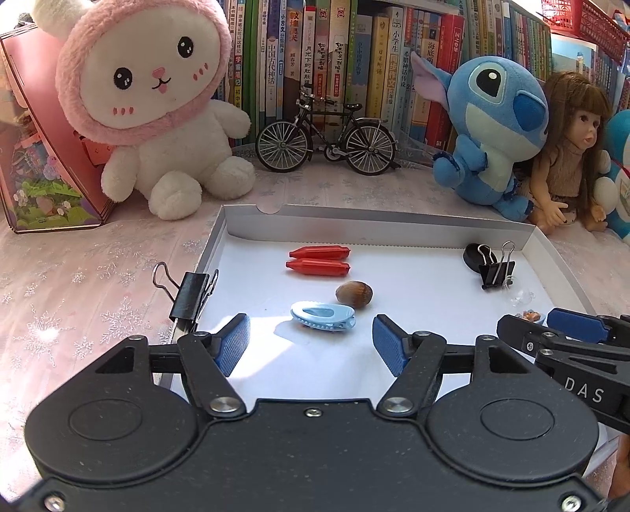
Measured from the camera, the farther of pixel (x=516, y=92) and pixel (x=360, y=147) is pixel (x=360, y=147).
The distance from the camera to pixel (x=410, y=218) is 228 mm.
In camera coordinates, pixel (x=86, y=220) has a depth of 245 mm.
